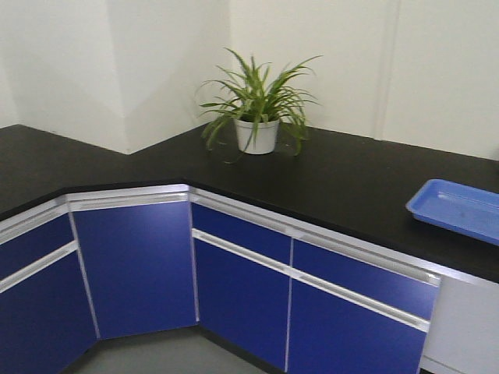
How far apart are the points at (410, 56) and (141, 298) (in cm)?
133.9
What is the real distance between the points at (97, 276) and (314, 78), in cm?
114.4
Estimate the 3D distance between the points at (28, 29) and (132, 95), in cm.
39.7
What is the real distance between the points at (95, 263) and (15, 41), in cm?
84.4
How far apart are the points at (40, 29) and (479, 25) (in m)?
1.45
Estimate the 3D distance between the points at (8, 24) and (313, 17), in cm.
112.3
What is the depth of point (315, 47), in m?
1.56
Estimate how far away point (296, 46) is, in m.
1.59
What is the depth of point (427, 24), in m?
1.33
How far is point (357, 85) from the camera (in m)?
1.53
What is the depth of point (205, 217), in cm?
122.9
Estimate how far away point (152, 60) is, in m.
1.50
